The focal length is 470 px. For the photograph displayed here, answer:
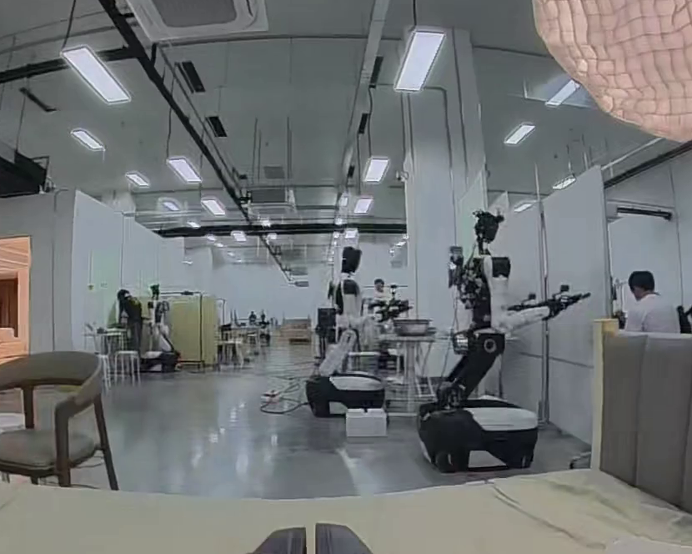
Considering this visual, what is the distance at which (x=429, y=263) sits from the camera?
613.4cm

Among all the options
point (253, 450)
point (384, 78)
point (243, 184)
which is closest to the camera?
point (253, 450)

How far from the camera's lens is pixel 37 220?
645.3 cm

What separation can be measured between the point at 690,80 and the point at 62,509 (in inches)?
72.62

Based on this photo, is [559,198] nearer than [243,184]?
Yes

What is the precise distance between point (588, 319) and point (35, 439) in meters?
3.044

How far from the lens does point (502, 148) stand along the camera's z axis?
25.736ft

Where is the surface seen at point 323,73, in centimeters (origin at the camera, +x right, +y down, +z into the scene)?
(-31.0, -314.5, 690.2)

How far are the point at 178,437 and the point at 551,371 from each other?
9.700ft

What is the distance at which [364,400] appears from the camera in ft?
13.056

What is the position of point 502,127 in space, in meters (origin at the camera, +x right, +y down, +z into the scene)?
(2.631, -2.549, 7.529)

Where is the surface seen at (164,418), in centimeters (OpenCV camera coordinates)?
(-170.8, 131.2, 410.1)

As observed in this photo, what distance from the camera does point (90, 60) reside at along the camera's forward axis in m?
3.876

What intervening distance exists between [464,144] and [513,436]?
4.770 metres

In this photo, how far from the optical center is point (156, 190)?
305.67 inches

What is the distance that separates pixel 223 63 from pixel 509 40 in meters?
4.265

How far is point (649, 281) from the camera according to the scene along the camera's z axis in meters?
3.094

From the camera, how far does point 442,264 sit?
6.140m

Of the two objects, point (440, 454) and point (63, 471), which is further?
point (440, 454)

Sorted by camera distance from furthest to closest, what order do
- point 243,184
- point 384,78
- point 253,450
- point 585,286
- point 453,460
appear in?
point 243,184, point 384,78, point 253,450, point 585,286, point 453,460

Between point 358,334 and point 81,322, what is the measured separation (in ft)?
15.074

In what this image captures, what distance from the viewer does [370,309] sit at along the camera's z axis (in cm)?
447.3

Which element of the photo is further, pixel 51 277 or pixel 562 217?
pixel 51 277
